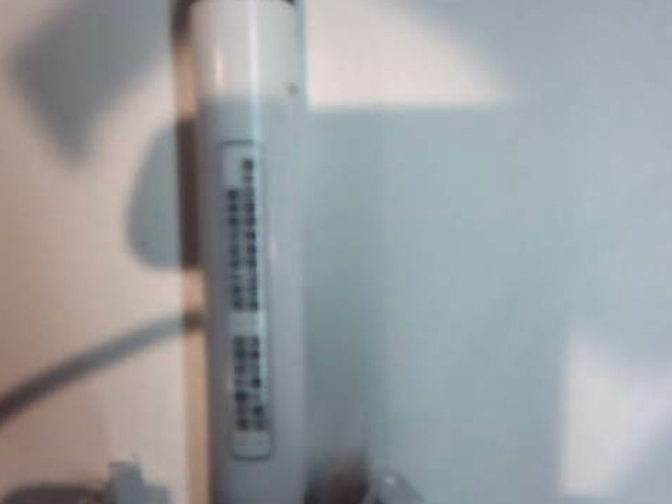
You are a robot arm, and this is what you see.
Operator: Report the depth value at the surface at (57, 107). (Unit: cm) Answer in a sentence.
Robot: The depth is 10.0 cm.
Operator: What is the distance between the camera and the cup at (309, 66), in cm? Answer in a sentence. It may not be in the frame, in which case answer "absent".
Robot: absent
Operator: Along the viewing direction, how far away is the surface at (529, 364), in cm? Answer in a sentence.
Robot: Its depth is about 10.3 cm.
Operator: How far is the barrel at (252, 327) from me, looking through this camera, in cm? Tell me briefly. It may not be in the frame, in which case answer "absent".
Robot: Somewhere near 8.8 cm.
